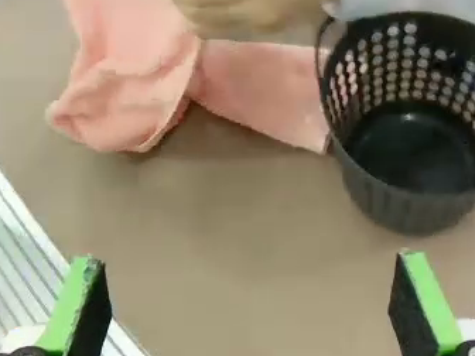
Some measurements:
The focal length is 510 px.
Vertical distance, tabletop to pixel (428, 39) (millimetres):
164
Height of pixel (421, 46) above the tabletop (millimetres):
151
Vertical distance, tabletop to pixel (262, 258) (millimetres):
0
